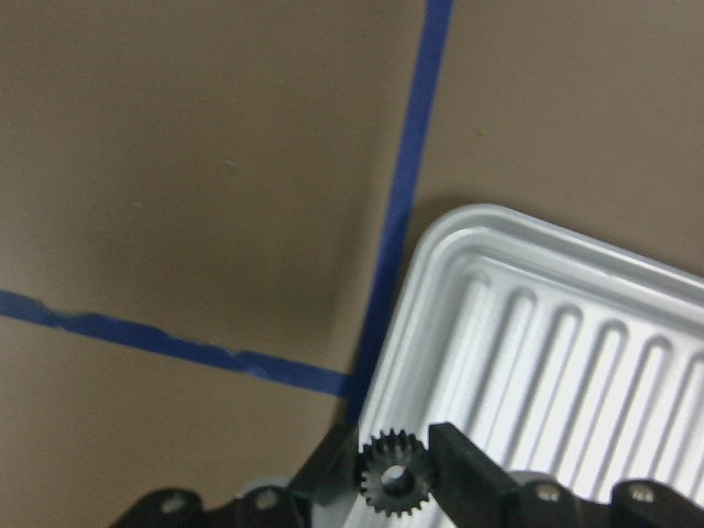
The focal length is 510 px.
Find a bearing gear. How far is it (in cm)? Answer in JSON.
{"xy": [397, 468], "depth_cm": 13.7}
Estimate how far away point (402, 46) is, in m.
0.206
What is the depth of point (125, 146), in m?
0.203
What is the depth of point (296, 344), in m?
0.209
